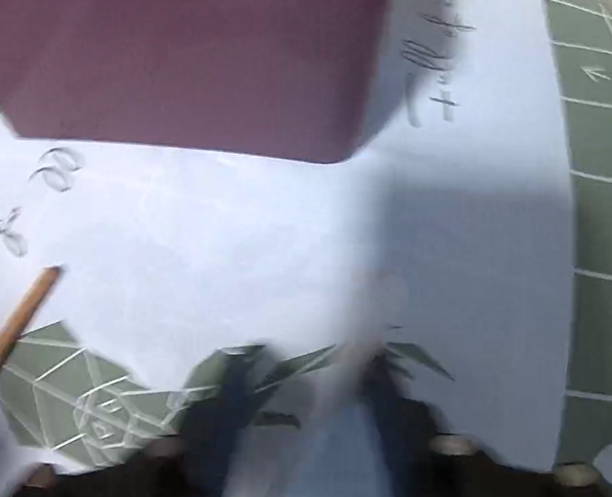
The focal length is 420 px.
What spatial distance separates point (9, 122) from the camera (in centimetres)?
16.2

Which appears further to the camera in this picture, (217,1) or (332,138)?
(332,138)

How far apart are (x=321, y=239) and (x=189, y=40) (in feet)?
0.265

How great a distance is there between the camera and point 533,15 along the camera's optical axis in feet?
0.659

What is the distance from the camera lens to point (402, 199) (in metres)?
0.154

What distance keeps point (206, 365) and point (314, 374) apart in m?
0.035

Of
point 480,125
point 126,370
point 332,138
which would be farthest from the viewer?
point 480,125

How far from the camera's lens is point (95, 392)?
0.401 ft

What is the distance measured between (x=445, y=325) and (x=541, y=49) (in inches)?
6.78

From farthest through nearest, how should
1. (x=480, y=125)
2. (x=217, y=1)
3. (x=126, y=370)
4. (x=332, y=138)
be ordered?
(x=480, y=125), (x=332, y=138), (x=126, y=370), (x=217, y=1)

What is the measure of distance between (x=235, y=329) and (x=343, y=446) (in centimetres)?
5.1

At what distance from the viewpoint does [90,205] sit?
15.4cm

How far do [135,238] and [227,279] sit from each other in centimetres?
4.1

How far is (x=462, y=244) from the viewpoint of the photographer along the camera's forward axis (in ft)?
0.477

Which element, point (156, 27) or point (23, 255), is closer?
point (156, 27)

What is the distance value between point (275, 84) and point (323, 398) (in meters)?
0.100

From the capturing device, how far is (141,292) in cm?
13.8

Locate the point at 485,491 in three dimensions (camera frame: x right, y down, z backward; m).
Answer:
(0.033, 0.045, -0.063)

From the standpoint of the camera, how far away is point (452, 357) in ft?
0.420

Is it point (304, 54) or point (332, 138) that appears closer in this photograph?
point (304, 54)

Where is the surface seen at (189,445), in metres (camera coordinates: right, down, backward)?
(-0.025, 0.042, -0.080)

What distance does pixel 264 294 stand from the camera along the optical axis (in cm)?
13.8

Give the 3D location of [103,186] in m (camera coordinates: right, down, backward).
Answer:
(-0.084, -0.026, -0.158)
